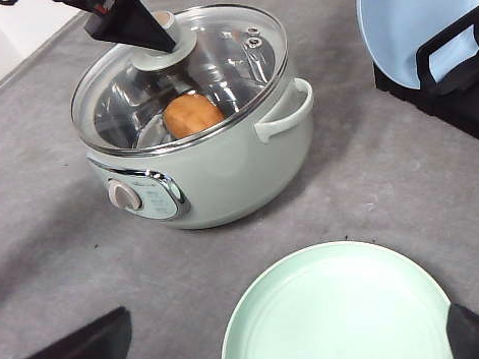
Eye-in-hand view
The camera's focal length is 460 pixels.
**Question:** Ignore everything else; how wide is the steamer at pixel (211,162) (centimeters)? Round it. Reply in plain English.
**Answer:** Probably around 22 cm.

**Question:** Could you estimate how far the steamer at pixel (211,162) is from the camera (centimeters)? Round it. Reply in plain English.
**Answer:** The steamer at pixel (211,162) sits about 43 cm away.

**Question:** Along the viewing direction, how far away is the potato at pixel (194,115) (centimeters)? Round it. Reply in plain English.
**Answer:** 50 cm.

